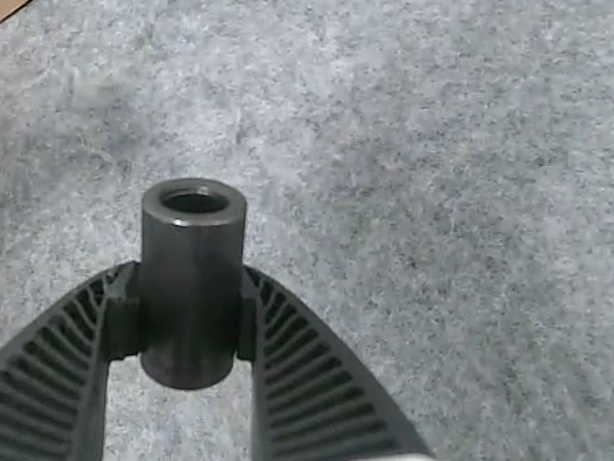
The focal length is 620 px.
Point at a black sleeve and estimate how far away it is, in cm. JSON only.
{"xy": [193, 264], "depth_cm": 11.3}
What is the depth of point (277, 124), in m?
0.249
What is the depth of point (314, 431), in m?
0.087
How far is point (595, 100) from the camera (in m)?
0.221
